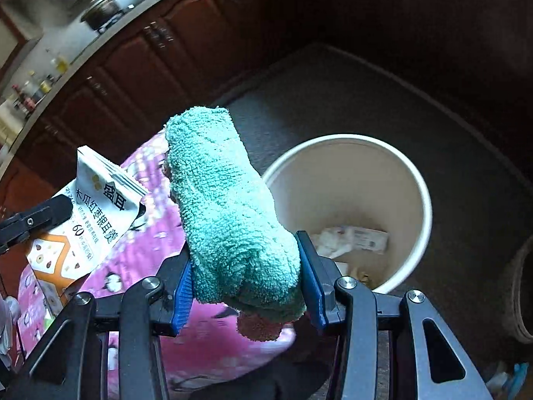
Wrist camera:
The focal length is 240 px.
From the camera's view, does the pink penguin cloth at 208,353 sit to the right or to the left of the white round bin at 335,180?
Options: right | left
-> left
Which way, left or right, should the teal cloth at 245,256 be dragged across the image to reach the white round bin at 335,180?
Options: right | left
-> right
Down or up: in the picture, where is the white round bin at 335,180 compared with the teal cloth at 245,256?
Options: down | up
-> up
